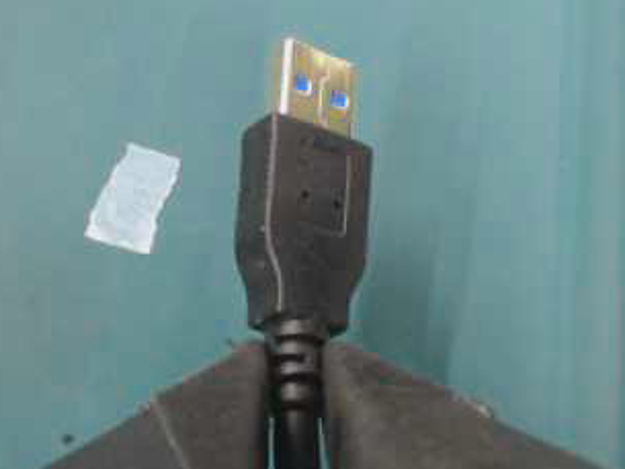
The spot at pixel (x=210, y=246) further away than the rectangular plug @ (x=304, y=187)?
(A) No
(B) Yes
B
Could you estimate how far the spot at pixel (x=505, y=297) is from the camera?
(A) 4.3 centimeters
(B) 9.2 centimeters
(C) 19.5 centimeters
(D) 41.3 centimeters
C
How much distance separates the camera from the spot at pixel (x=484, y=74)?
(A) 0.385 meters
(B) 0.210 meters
B
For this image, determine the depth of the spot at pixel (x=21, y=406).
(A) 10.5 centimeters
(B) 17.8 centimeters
B
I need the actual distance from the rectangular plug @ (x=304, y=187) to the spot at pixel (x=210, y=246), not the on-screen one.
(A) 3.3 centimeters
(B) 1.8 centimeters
A
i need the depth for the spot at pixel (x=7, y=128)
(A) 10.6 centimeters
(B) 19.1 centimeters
B
